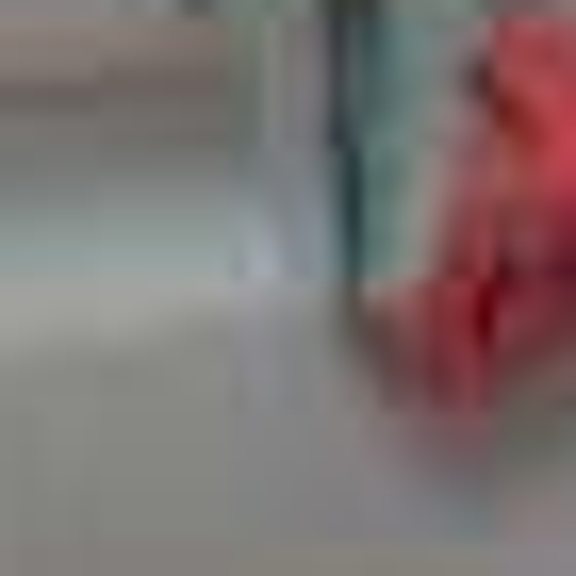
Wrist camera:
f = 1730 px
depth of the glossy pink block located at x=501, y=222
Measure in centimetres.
21.2 cm
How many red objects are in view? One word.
One
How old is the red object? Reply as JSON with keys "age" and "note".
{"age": null, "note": "can't tell from the photo"}
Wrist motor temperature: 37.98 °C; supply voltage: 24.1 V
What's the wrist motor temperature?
The wrist motor temperature is 37.98 °C.
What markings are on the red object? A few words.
Black strokes, like writing
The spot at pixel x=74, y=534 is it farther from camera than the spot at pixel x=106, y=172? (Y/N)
N
